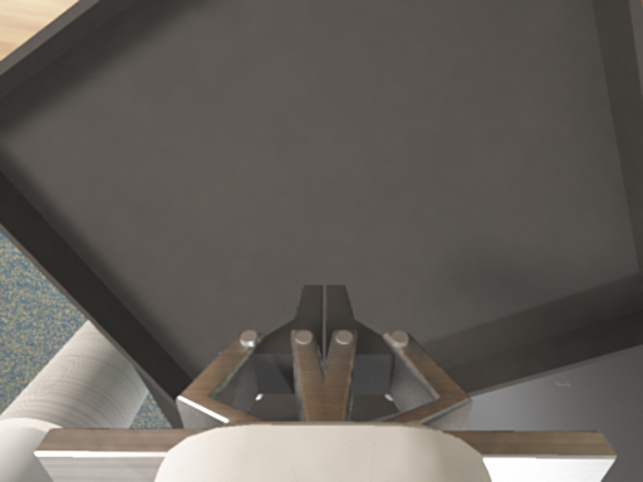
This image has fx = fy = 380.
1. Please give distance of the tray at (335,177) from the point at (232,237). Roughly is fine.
The distance from the tray at (335,177) to the point at (232,237) is 67 mm.
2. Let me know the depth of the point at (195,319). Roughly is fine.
Along the camera's viewing axis, the point at (195,319) is 240 mm out.
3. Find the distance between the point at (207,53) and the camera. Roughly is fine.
The point at (207,53) appears at a camera distance of 167 mm.
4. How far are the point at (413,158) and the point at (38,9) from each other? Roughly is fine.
The Euclidean distance from the point at (413,158) to the point at (38,9) measures 179 mm.
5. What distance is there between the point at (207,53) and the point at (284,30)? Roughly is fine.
Between the point at (207,53) and the point at (284,30), the distance is 35 mm.
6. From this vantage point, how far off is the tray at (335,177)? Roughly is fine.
In camera coordinates, the tray at (335,177) has a depth of 191 mm.
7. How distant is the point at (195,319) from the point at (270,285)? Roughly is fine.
A straight line from the point at (270,285) to the point at (195,319) would be 57 mm long.
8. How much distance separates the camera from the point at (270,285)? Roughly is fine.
The photo places the point at (270,285) at a depth of 224 mm.
